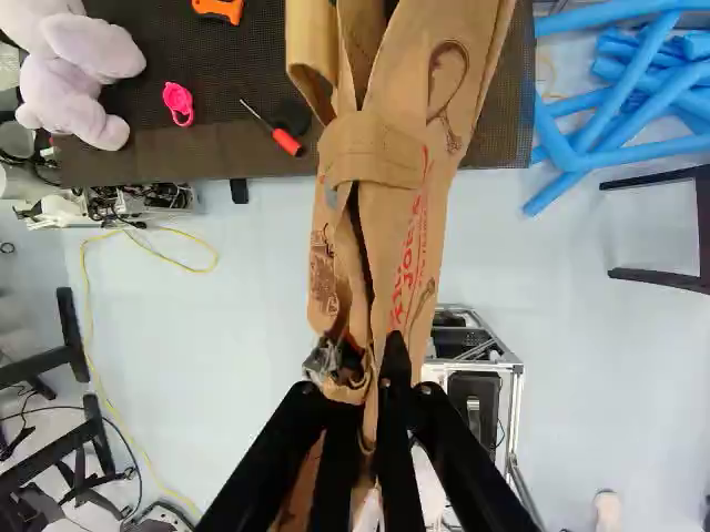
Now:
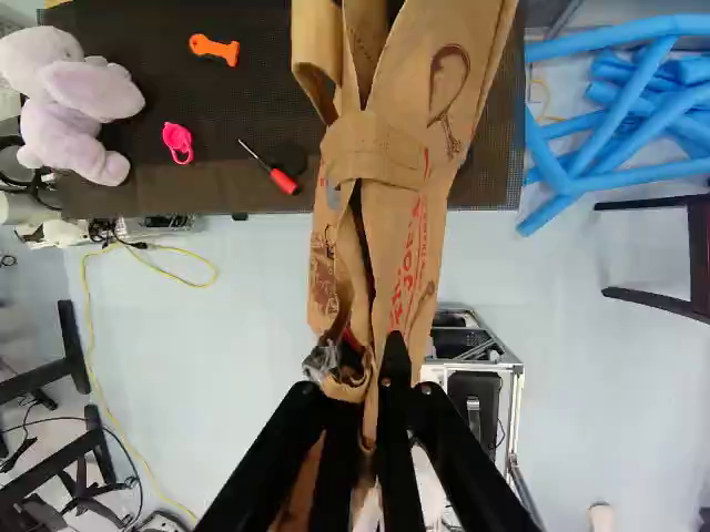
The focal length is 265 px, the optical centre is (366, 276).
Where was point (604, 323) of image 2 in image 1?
[609, 305]
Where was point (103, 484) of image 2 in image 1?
[102, 475]
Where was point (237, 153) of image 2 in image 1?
[239, 112]
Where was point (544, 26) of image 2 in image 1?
[549, 2]
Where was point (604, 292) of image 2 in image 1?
[610, 273]
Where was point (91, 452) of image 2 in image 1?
[90, 442]
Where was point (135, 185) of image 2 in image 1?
[135, 151]
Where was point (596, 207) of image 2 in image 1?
[601, 187]
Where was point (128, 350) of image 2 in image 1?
[127, 338]
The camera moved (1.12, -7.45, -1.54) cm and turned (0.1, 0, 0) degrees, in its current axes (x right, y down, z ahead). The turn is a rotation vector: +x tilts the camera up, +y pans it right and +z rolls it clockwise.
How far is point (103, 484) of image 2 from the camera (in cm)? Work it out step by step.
Match in image 1: (102, 475)
Lens distortion: too large to triangulate
Estimated depth ≈ 166.0 cm
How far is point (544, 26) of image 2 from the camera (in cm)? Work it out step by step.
Match in image 1: (549, 2)
Lens distortion: too large to triangulate
Estimated depth ≈ 86.1 cm
